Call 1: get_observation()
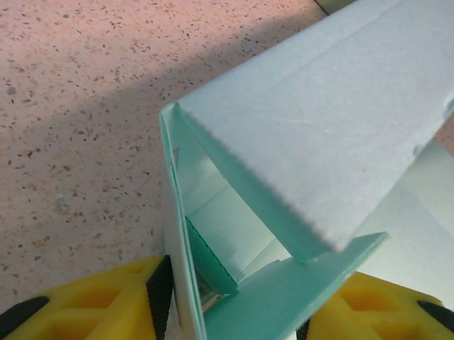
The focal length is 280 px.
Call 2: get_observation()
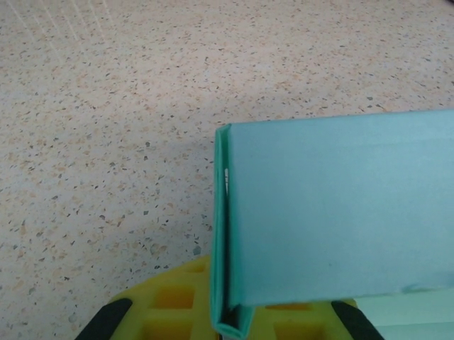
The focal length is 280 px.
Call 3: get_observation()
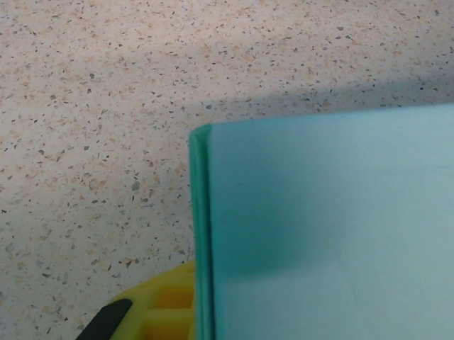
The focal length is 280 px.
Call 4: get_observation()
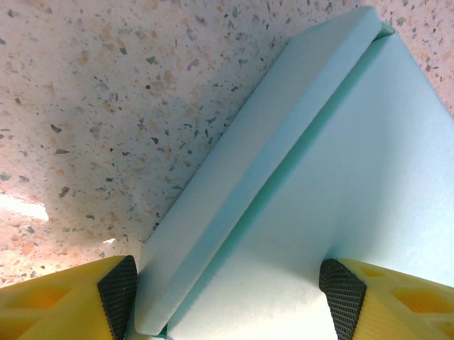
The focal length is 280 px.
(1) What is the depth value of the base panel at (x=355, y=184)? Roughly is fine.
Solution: Estimated at 9 centimeters.
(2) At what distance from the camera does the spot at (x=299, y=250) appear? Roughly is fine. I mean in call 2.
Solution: Close to 5 centimeters.
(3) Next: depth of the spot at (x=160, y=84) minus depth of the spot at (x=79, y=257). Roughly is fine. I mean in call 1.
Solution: Something like 5 centimeters.
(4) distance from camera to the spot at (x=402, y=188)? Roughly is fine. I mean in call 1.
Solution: Somewhere near 19 centimeters.
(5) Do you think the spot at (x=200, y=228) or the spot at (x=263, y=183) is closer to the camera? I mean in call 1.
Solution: It looks like the spot at (x=263, y=183) is nearer.
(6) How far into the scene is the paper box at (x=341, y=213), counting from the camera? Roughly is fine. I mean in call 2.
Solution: Maybe 6 centimeters.
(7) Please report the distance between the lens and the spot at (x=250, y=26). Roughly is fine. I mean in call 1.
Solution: Close to 21 centimeters.
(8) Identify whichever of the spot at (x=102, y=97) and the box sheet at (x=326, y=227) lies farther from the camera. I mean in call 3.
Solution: The spot at (x=102, y=97) is farther.
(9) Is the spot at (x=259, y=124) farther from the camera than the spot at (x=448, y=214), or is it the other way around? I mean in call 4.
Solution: The spot at (x=448, y=214) is more distant.
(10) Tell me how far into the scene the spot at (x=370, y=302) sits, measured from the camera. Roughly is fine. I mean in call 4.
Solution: Depth: 7 centimeters.
